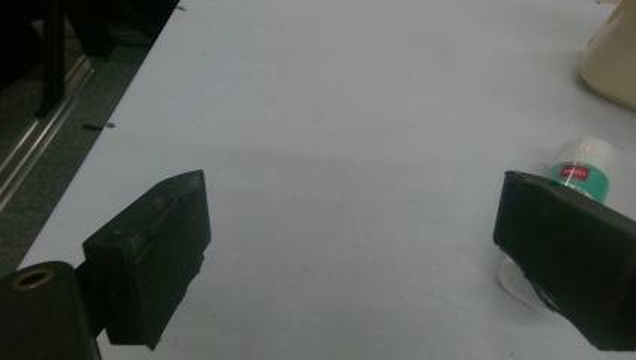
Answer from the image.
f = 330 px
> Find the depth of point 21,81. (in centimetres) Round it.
Approx. 109cm
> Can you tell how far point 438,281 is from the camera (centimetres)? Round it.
Approx. 13cm
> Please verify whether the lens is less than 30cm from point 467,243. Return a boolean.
True
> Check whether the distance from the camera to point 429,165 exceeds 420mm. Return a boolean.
False
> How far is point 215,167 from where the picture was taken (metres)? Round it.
Approx. 0.15m
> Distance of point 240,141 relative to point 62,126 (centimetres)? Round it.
Approx. 116cm
